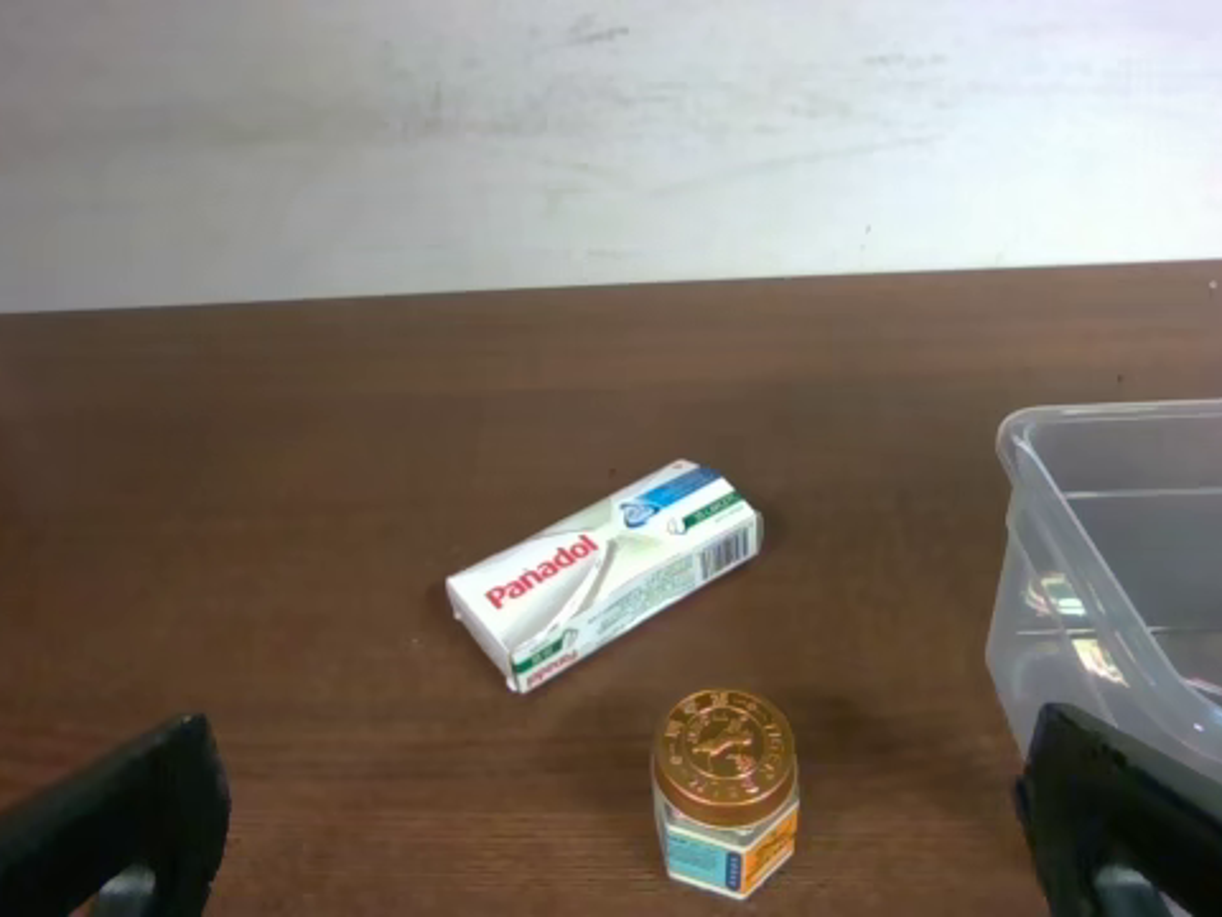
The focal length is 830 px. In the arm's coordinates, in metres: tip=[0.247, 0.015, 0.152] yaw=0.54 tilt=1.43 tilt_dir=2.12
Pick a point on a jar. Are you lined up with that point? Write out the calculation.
Jar: pixel (721, 747)
Where the gripper would land if lowered vertically: below the image
Offset right in the image ~ 0.019 m
Offset up in the image ~ 0.082 m
Image right, in the arm's axes = (cos(yaw), sin(yaw)) = (cos(0.54), sin(0.54)) = (0.858, 0.514)
Image up, in the arm's axes = (-sin(yaw), cos(yaw)) = (-0.514, 0.858)
Move = offset right * image right + offset up * image up = 0.019 * (0.858, 0.514) + 0.082 * (-0.514, 0.858) = (-0.026, 0.080) m
Target = tip + move = (0.247, 0.015) + (-0.026, 0.080) = (0.221, 0.095) m
Length of the move = sqrt((-0.026)**2 + 0.080**2) = 0.084 m
Lined up (within 0.02 m)? 0.084 >= 0.02, so no
